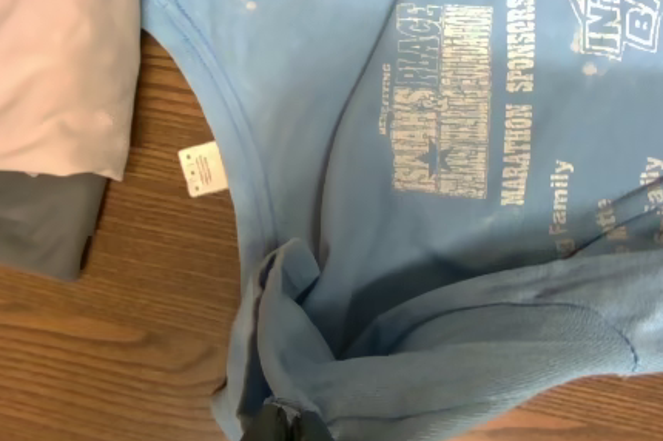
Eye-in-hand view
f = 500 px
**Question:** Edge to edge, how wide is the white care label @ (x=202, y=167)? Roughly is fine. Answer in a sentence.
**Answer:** Width-wise, the white care label @ (x=202, y=167) comes in at 2 cm.

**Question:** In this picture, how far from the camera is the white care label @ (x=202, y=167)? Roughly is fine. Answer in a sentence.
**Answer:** The distance from the camera to the white care label @ (x=202, y=167) is 27 cm.

